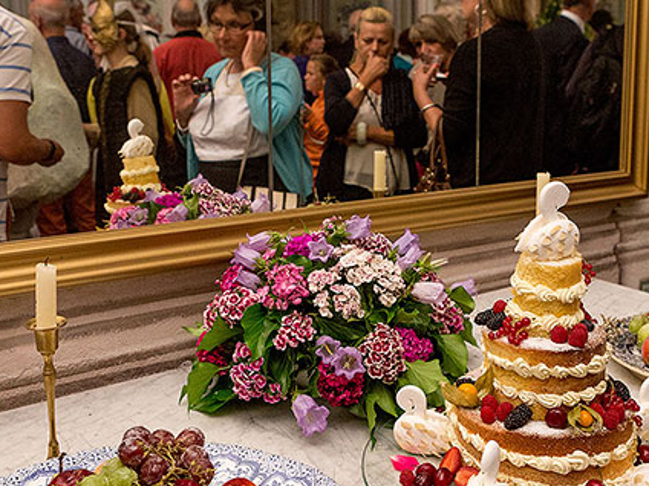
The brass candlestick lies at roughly 151 centimeters from the camera.
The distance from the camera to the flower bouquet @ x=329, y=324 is 166 centimeters.
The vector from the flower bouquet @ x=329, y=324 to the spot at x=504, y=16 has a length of 88 centimeters.
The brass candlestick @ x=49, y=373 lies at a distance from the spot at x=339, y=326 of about 41 centimeters.
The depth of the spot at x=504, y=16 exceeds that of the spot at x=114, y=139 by 48 centimeters.
